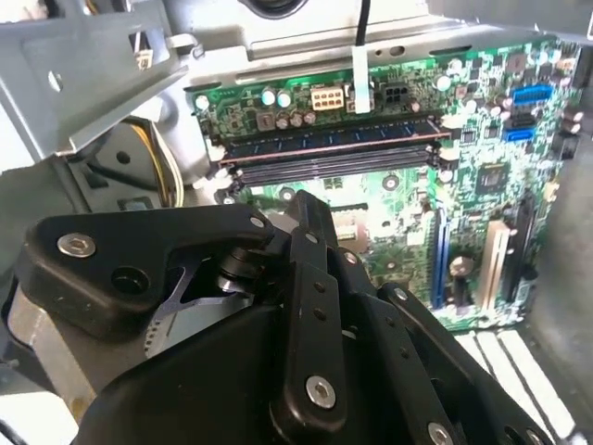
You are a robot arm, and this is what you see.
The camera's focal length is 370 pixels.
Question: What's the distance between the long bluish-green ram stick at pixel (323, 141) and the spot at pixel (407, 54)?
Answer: 7.6cm

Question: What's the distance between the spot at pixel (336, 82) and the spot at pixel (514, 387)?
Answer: 27.4cm

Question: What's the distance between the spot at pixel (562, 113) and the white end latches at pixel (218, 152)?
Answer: 22.2cm

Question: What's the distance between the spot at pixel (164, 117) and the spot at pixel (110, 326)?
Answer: 21.1cm

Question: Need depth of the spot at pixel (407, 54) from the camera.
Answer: 22.4cm

